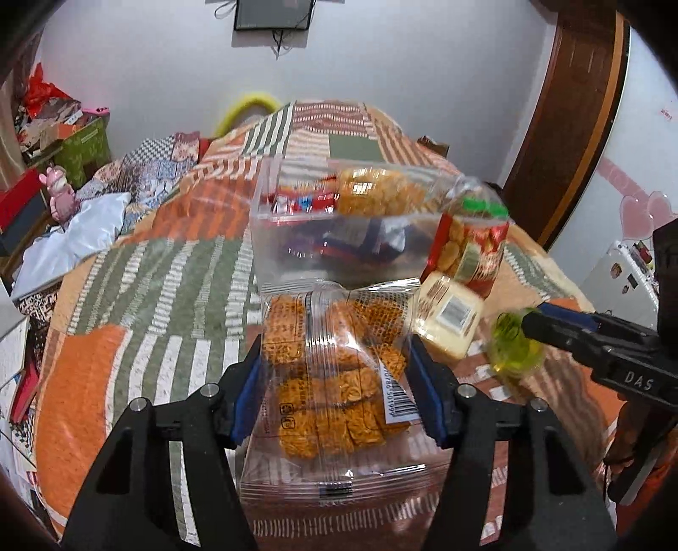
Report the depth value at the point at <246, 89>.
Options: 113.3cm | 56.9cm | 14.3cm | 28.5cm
113.3cm
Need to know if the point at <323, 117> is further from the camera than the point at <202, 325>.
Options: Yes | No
Yes
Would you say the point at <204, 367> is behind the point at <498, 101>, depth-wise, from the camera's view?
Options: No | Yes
No
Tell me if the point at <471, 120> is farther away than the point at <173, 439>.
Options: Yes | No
Yes
